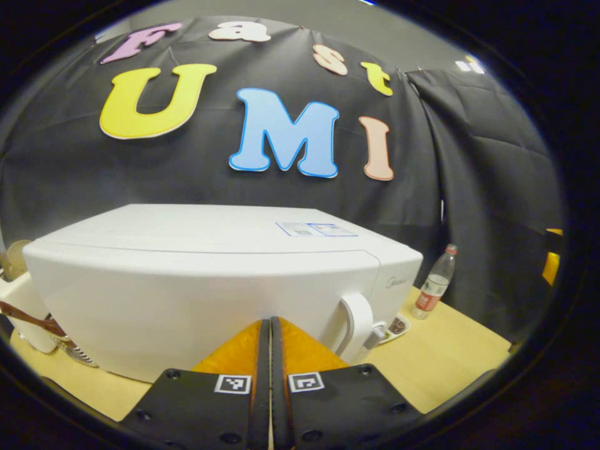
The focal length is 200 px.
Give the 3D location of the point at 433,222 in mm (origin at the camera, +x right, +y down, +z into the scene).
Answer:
(667, -20, 831)

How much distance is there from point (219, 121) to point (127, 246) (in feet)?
1.548

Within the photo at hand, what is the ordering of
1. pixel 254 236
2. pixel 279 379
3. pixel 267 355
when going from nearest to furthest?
pixel 279 379, pixel 267 355, pixel 254 236

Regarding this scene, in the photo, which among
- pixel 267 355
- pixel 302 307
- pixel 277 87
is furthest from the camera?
pixel 277 87

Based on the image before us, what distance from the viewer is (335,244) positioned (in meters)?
0.194

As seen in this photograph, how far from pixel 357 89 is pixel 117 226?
926 millimetres

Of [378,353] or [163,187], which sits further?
[163,187]

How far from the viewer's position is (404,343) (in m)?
0.342

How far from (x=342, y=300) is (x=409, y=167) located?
875 millimetres

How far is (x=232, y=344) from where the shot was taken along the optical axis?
9.5 centimetres

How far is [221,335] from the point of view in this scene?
12.7cm

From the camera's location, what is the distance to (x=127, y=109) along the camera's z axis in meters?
0.295

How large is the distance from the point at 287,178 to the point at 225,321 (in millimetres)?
509

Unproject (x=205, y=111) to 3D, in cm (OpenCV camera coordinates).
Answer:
(-23.6, -35.2, 41.2)

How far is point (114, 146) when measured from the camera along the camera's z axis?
1.000 ft

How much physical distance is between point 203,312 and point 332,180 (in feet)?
1.997

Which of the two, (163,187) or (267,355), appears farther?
(163,187)

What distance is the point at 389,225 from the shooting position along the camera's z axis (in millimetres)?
767

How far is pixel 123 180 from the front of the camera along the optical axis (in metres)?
0.348

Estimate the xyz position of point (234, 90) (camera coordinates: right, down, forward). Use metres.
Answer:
(-0.164, -0.443, 0.431)

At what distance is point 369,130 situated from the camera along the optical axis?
26.83 inches

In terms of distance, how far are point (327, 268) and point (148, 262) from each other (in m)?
0.127

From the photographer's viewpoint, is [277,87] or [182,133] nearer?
[182,133]
